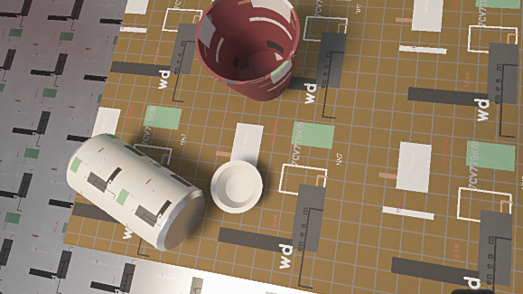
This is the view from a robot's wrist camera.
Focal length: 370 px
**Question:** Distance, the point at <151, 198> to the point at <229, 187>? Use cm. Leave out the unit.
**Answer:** 8.3

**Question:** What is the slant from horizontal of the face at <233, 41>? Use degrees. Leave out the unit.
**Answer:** 78

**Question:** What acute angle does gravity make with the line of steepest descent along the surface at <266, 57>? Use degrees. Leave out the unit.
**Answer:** 90

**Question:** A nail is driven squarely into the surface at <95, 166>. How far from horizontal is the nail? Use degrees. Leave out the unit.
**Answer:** 86

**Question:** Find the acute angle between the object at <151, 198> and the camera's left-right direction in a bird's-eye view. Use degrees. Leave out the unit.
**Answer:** 32

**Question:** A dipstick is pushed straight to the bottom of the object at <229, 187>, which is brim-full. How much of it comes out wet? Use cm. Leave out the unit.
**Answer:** 1.2

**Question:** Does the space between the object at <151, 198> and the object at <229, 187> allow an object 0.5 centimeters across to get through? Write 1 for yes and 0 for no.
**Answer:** 1

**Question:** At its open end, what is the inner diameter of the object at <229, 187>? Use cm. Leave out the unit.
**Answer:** 4.3

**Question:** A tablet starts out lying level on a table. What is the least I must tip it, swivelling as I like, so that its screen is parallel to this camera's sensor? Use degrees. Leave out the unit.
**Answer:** 17

